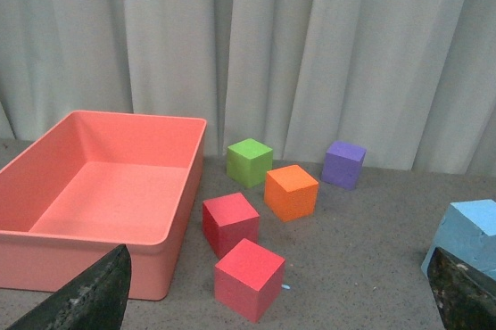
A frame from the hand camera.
### Which direction, left or right, aligns the end effector with the resting blue block seen at column 479, row 232?
right

### how far till the fingertips are even with the resting blue block seen at column 479, row 232
about 23.2 cm

